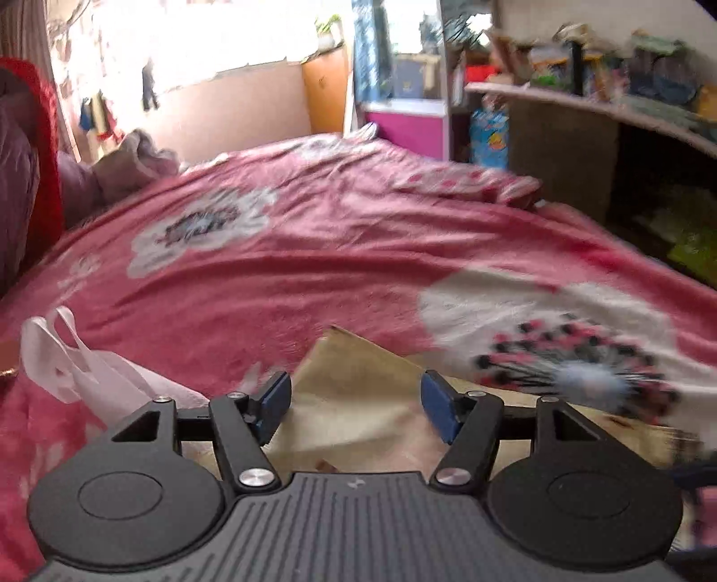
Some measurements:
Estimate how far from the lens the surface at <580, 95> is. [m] It's 0.810 m away.
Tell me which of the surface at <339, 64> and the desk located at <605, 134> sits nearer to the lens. The closer one is the desk located at <605, 134>.
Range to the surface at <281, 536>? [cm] That's 4.4 cm.
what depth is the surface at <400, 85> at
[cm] It's about 162.1 cm away.
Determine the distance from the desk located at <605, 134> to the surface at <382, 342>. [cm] roughly 82.0 cm
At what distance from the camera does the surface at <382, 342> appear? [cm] Approximately 19.4 cm.
